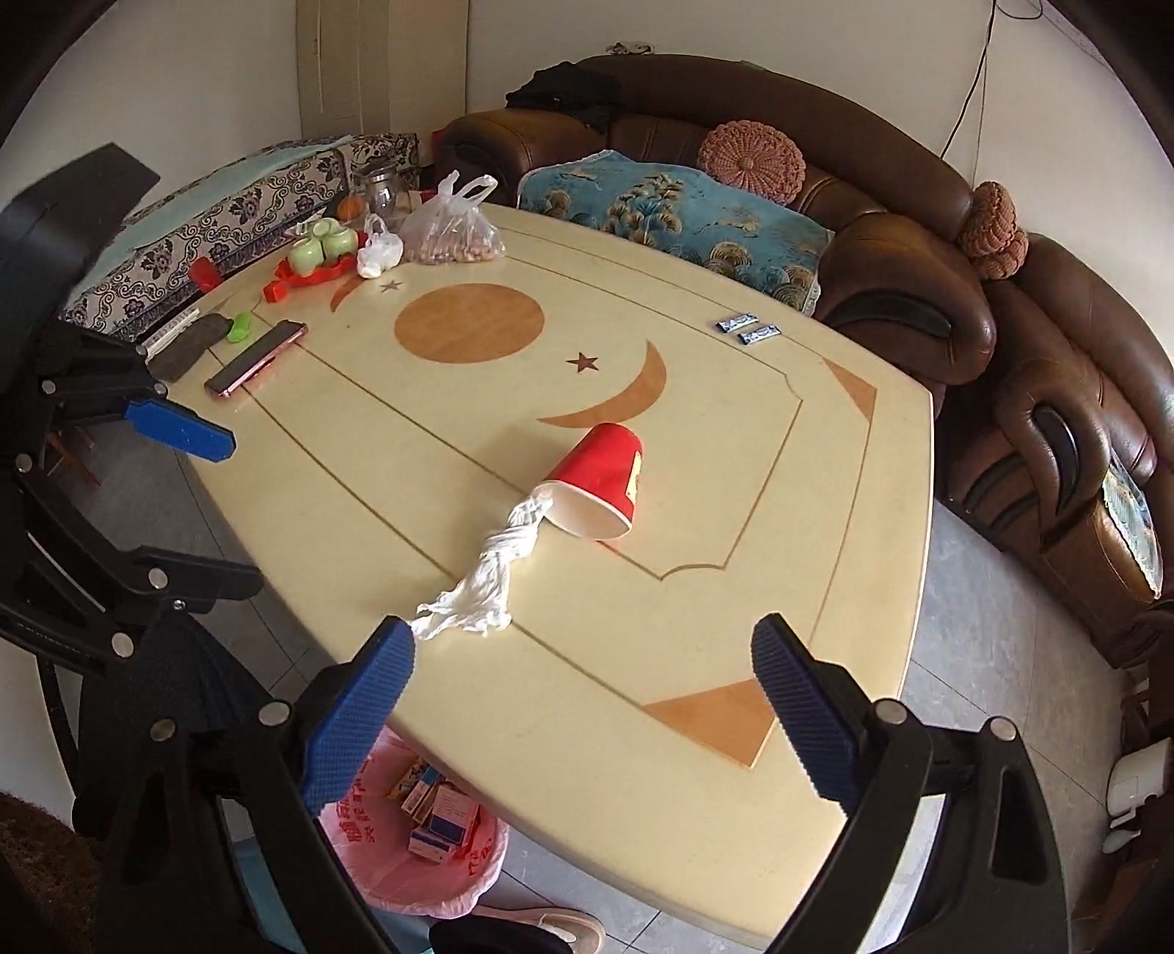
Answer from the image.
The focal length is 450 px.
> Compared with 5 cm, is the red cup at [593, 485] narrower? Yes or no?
No.
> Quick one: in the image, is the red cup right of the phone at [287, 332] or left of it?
Right.
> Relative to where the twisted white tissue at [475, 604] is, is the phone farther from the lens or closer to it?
Farther.
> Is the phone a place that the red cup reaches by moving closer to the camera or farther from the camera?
Farther.
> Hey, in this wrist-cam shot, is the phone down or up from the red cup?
Up.
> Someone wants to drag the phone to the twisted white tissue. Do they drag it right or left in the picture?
Right.
